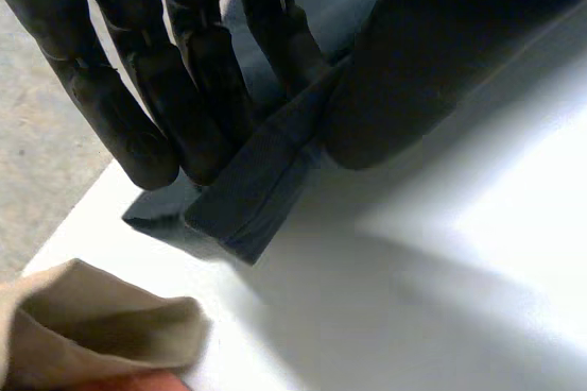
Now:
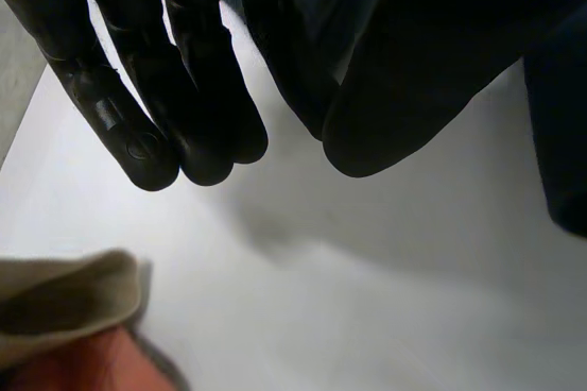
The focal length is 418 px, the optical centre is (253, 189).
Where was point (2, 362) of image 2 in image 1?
[63, 377]
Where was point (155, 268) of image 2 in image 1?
[213, 330]
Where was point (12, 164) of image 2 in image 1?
[80, 215]
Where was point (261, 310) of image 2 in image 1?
[319, 380]
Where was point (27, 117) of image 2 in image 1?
[105, 177]
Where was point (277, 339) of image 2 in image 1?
out of view
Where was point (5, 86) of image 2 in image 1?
[96, 148]
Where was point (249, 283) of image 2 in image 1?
[311, 352]
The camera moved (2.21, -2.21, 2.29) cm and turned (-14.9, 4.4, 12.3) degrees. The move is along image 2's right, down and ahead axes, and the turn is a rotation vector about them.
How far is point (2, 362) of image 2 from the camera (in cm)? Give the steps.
In image 1: (63, 377)
Lens distortion: small
Corrected for the turn = (63, 377) rotated by (14.9, -4.4, -12.3) degrees = (73, 299)
Disparity in x = 73 - 2 = 71 px
Pixels from centre = 73 - 253 = -180 px
Depth = (focal length × move right - pixels from centre × move ahead) / disparity = (418 × 2.21 - (-180) × 2.29) / 71 = (923.78 - (-412.2)) / 71 = 1335.98 / 71 = 18.8 cm
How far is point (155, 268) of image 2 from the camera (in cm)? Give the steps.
In image 1: (213, 330)
Lens distortion: small
Corrected for the turn = (213, 330) rotated by (14.9, -4.4, -12.3) degrees = (202, 226)
Disparity in x = 202 - 155 = 47 px
Pixels from centre = 202 - 253 = -51 px
Depth = (focal length × move right - pixels from centre × move ahead) / disparity = (418 × 2.21 - (-51) × 2.29) / 47 = (923.78 - (-116.79)) / 47 = 1040.57 / 47 = 22.1 cm
